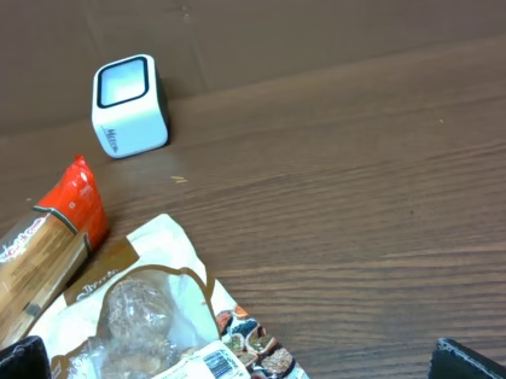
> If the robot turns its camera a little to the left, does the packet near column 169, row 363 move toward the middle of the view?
yes
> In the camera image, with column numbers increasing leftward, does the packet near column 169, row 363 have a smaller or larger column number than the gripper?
larger
